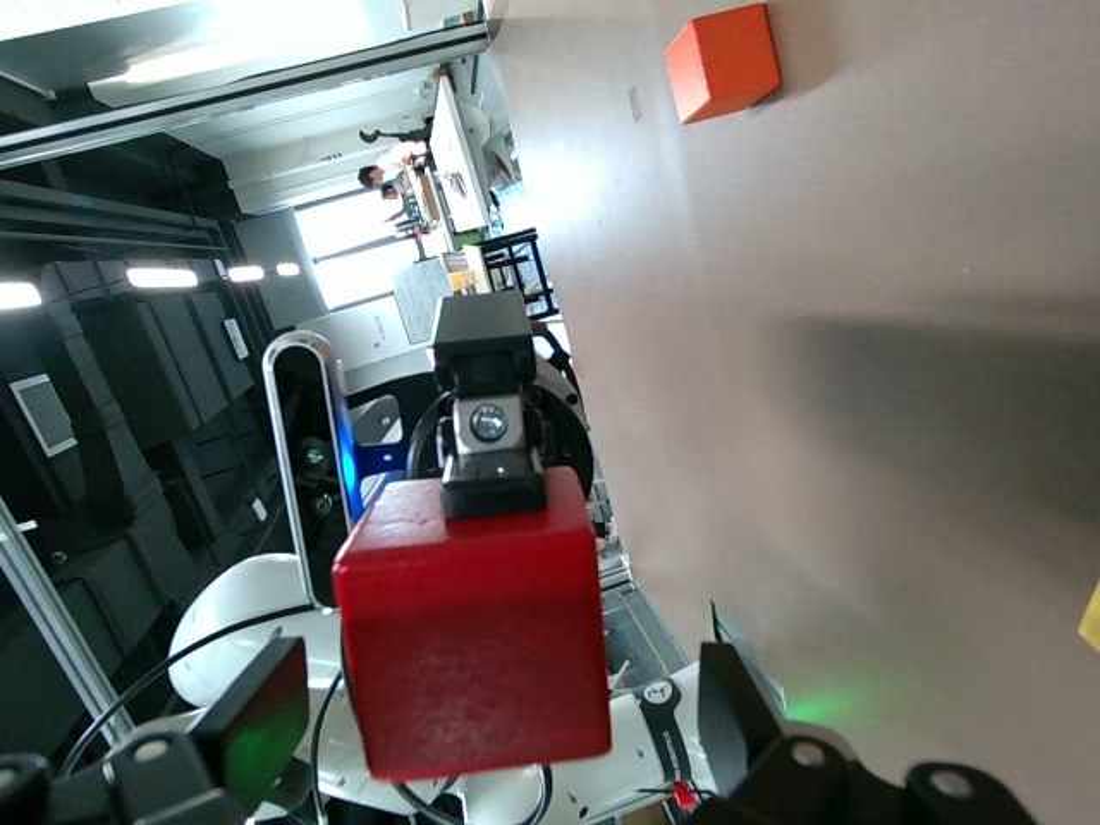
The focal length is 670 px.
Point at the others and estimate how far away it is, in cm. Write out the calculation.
Location: (724, 62)
Opposite edges: (670, 76), (775, 51)
Size in pixels = √((775 - 670)² + (76 - 51)²) = 108 px
Real size ≈ 6.8 cm
Depth = focal length × real size / size in pixels = 670 × 6.8 / 108 = 42.2 cm
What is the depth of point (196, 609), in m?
0.55
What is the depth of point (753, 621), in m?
0.75
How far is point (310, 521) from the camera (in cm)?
32.8
